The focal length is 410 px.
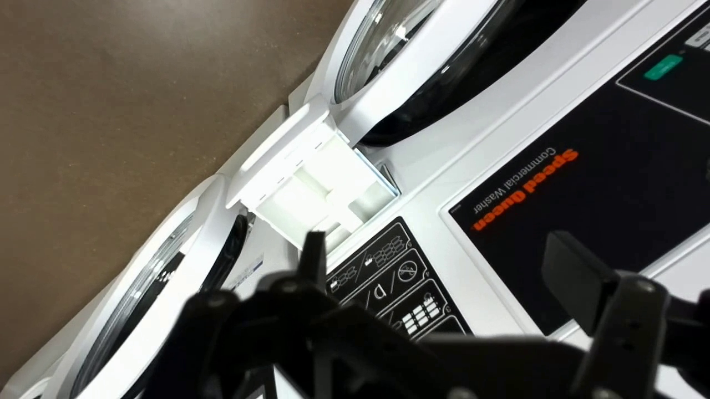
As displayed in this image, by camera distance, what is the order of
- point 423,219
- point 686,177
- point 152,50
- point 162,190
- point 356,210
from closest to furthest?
point 686,177 < point 423,219 < point 356,210 < point 152,50 < point 162,190

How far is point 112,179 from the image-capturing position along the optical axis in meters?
1.08

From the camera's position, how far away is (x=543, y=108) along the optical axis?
1.191 feet

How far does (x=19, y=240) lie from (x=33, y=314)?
0.27 m

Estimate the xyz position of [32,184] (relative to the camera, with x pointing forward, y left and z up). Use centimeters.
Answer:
(105.2, 84.2, 4.3)

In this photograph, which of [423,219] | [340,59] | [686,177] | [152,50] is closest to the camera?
[686,177]

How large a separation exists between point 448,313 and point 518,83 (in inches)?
9.89

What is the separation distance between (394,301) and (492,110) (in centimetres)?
21.9

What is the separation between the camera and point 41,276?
3.871ft

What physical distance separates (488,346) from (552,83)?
0.35 meters

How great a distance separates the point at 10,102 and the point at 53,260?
453mm

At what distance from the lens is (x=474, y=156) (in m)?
0.39

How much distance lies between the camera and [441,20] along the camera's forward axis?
411 millimetres

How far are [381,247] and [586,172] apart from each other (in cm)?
18.5

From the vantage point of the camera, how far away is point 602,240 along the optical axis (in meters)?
0.25

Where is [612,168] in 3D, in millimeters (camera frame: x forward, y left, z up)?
(280, -174, 23)

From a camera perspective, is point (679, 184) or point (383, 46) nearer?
point (679, 184)

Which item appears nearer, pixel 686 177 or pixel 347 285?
pixel 686 177

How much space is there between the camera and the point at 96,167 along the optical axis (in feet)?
3.48

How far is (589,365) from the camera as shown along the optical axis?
78mm

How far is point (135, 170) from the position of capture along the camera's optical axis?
1084mm

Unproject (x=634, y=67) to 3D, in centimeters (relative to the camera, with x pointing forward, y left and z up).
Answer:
(31.9, -21.6, 10.5)
